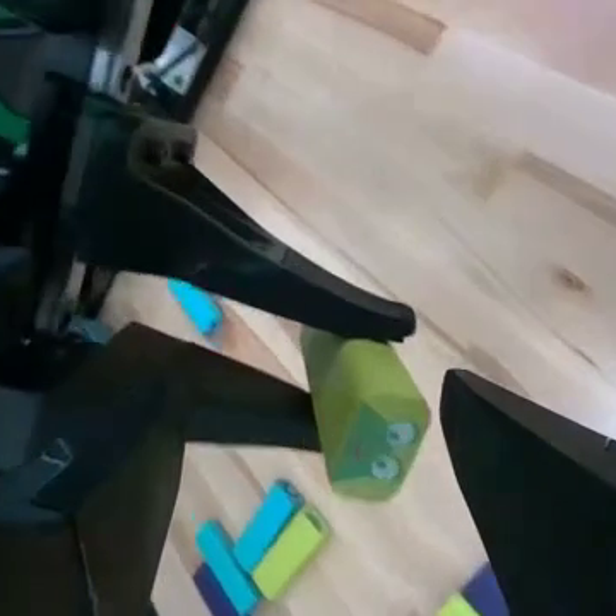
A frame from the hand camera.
What left-right and up-down translation of the end effector aligns it with the purple block near (206, 575), leaving depth alone?
1: right: 6.7 cm, down: 31.7 cm
2: right: 6.7 cm, up: 31.7 cm
3: left: 6.7 cm, down: 31.7 cm
4: left: 6.7 cm, up: 31.7 cm
Answer: 3: left: 6.7 cm, down: 31.7 cm
whats the distance to the yellow-green block near (305, 533) from the gripper fingers
1: 61.7 cm
2: 32.2 cm
3: 118.1 cm
4: 226.1 cm
Answer: 2: 32.2 cm
Project the fingertip-to-purple block near (206, 575) vector onto the approach axis: how long is it?
1: 11.9 cm
2: 25.6 cm
3: 119.4 cm
4: 55.3 cm
Answer: 2: 25.6 cm
